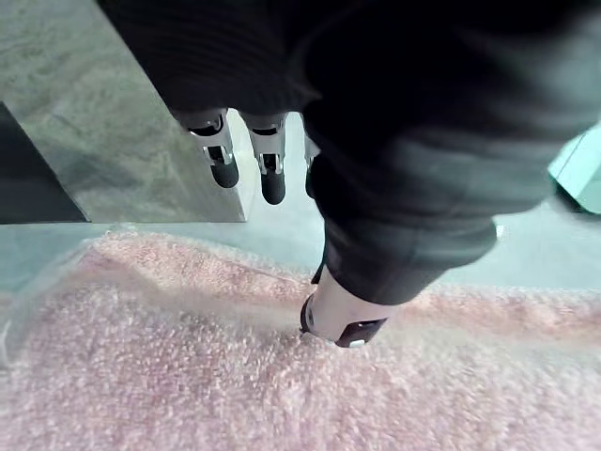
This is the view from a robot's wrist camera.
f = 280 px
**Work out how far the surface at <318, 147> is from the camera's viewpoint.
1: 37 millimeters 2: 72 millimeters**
2

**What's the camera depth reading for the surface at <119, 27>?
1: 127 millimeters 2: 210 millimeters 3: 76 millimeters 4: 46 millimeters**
3

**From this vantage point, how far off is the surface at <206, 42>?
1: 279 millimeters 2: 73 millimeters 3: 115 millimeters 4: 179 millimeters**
2

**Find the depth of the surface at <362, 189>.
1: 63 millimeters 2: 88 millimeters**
1

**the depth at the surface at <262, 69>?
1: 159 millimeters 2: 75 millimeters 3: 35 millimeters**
2

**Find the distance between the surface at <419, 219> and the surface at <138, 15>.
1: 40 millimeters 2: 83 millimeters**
2

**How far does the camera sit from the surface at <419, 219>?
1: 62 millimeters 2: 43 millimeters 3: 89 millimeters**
1

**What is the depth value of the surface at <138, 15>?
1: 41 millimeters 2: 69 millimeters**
2

